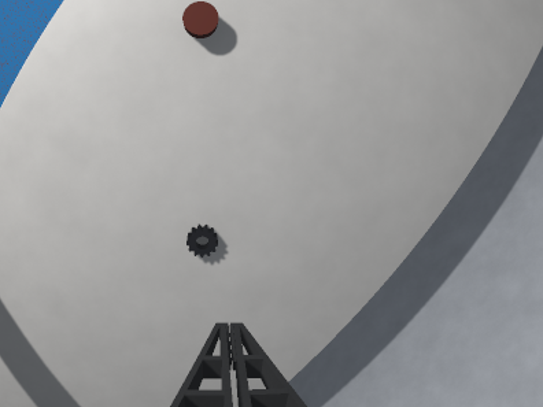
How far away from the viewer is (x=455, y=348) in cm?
59.1

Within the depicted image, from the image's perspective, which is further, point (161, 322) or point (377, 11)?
point (161, 322)

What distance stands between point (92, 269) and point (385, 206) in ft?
1.229

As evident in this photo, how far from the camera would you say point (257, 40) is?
36.8cm

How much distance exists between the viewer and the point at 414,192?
454mm

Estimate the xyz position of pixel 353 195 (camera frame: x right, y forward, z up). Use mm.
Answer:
(99, 438, 10)

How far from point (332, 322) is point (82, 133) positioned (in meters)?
0.402

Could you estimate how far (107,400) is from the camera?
0.467m

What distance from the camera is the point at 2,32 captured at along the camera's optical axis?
914mm

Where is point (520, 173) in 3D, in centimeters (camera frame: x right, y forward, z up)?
(55.6, 68.6, 7.0)

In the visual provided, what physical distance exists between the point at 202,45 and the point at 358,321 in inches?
29.13

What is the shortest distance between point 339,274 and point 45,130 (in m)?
0.400

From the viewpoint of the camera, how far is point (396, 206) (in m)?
0.454

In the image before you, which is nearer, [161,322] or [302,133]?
[302,133]

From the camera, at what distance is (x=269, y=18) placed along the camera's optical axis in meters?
0.363

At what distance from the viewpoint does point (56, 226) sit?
38.2 centimetres
